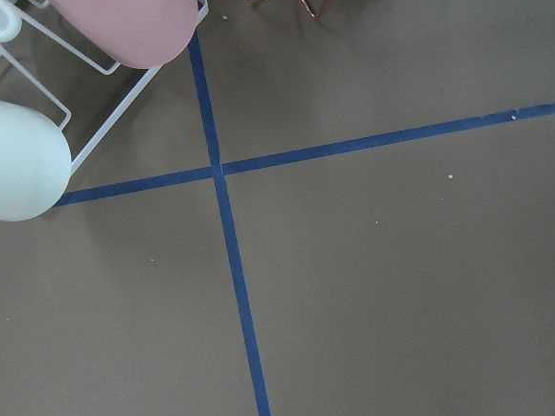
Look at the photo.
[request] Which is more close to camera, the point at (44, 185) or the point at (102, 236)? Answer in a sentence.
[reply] Measured from the camera, the closer of the point at (44, 185) and the point at (102, 236) is the point at (44, 185).
